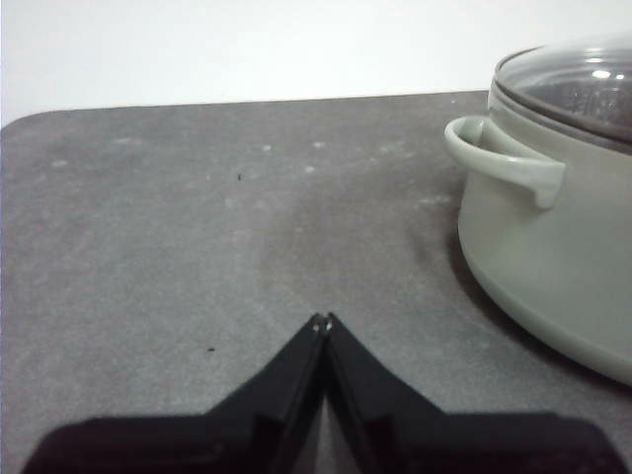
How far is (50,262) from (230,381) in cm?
19.4

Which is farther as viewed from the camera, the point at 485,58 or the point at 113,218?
the point at 485,58

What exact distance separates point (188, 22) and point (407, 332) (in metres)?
0.576

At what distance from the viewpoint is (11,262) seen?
0.347m

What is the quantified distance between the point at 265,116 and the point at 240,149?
0.418 feet

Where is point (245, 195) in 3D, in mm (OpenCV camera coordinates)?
(-76, -41, 436)

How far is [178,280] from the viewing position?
0.326 meters

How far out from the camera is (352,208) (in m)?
0.411

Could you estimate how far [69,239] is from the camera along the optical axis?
37.3 centimetres

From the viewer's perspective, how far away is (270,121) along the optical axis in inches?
24.40

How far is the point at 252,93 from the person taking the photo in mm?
710

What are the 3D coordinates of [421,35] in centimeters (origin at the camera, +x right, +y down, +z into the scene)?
(15.0, -31.2, 69.4)

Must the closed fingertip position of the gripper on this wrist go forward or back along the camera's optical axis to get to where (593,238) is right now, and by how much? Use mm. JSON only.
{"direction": "forward", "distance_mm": 72}

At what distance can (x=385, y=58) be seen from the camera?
0.706 meters

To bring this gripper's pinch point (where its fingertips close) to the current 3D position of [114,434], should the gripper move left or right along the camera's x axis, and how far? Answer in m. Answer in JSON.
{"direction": "left", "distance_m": 0.025}

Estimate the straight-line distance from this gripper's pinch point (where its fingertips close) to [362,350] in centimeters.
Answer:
3.1

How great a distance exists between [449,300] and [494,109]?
12.7cm

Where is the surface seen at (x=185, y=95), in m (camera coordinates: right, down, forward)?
(-0.214, -0.221, 0.699)

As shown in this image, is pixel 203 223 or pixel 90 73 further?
pixel 90 73

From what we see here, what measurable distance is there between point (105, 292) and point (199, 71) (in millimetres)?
471

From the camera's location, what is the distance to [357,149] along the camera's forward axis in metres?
0.531

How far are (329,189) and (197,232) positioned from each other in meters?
0.138

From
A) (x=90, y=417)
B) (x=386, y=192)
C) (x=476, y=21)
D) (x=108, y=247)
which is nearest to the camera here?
(x=90, y=417)

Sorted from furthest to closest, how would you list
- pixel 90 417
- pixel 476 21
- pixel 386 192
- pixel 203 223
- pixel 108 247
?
pixel 476 21
pixel 386 192
pixel 203 223
pixel 108 247
pixel 90 417

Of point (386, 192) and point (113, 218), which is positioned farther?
point (386, 192)

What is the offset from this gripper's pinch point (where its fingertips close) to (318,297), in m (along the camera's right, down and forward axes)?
(-0.003, 0.015, 0.177)

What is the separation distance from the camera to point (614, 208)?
19.4 cm
